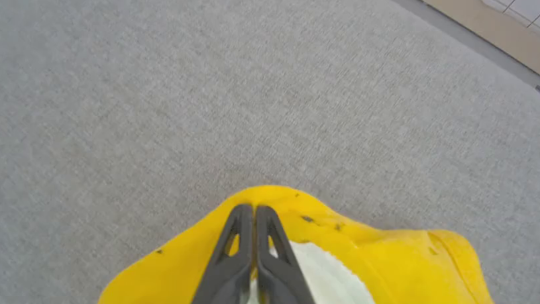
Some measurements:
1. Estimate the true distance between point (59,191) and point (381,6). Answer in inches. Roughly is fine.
8 inches
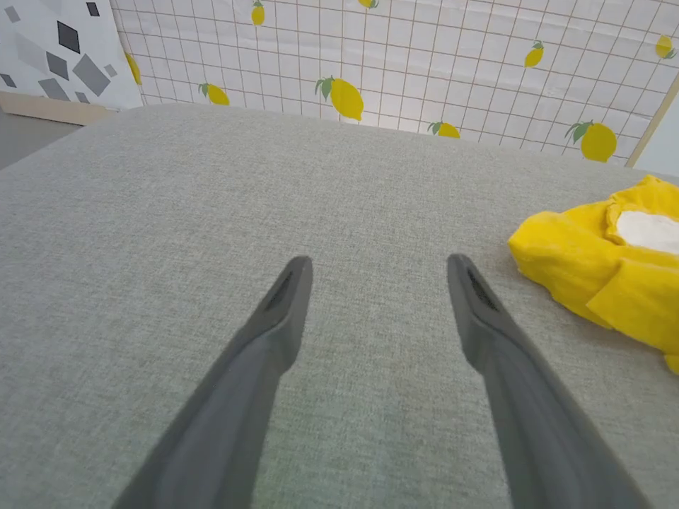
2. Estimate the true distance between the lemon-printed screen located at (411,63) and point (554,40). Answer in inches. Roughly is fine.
11 inches
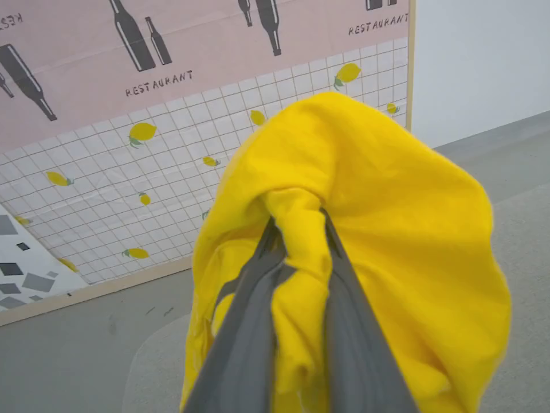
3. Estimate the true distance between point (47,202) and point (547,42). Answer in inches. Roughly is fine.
73 inches
